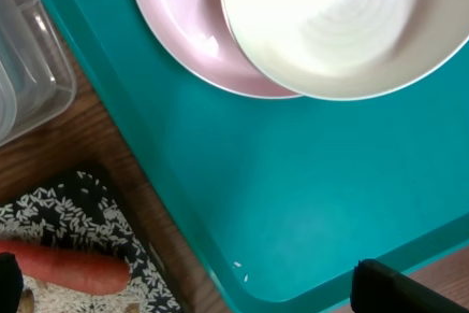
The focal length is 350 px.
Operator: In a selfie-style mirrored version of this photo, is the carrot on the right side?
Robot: yes
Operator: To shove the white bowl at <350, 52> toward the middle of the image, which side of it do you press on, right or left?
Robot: right
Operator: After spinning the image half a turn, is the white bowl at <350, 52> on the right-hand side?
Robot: no
